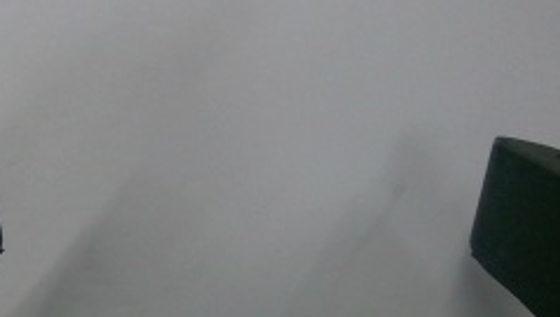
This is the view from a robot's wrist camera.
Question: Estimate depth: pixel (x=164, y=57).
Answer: 0.135 metres

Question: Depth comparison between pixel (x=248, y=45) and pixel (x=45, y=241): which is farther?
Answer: Pixel (x=248, y=45)

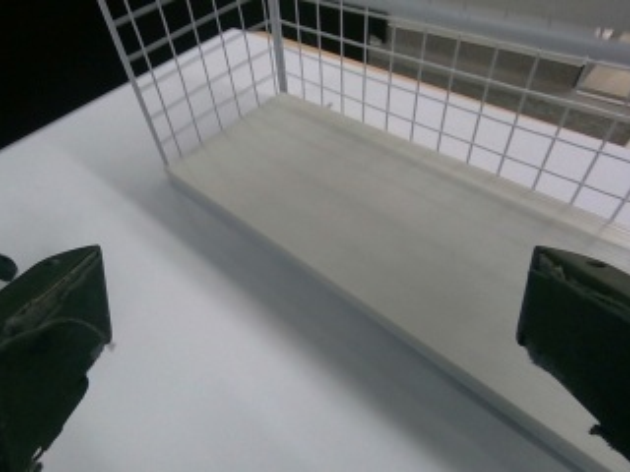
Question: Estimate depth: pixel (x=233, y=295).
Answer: 0.295 metres

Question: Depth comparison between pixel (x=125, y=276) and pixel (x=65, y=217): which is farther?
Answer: Pixel (x=65, y=217)

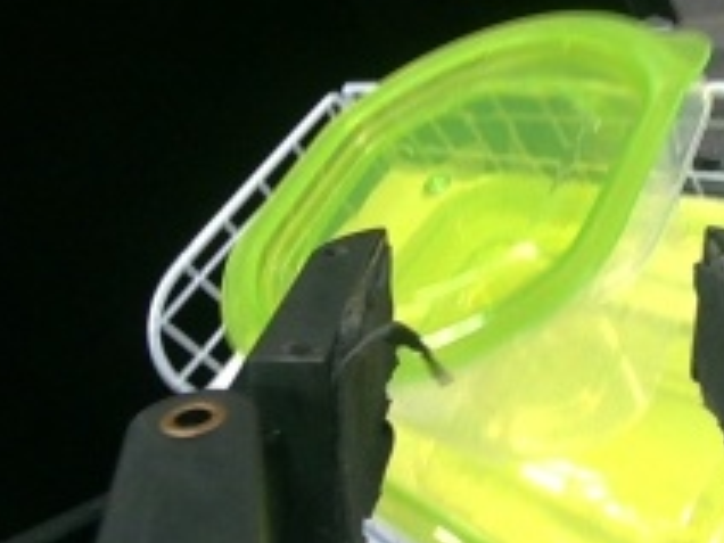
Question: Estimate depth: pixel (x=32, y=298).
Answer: 1.143 metres

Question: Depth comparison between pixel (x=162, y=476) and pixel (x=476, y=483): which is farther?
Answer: Pixel (x=476, y=483)

